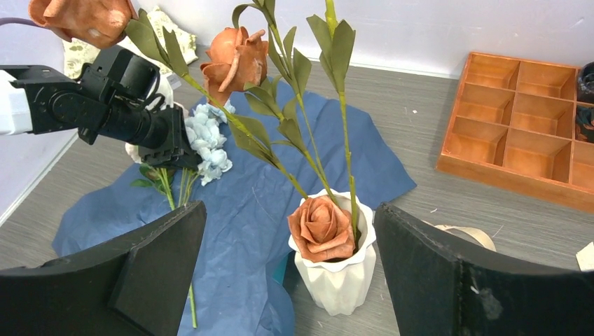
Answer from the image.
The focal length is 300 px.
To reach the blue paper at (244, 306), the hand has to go left.
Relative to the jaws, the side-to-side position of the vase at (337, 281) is 40 mm right.
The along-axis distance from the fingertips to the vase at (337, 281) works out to 10 mm.
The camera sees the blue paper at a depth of 446 mm.
